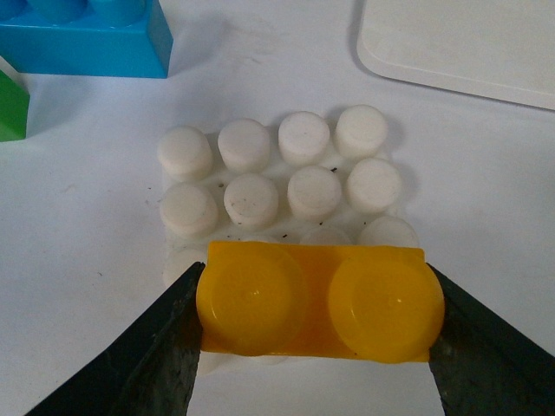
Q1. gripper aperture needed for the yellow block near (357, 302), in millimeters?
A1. approx. 28 mm

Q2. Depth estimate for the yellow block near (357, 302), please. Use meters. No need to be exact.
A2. approx. 0.08 m

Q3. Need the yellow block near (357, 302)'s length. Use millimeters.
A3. approx. 57 mm

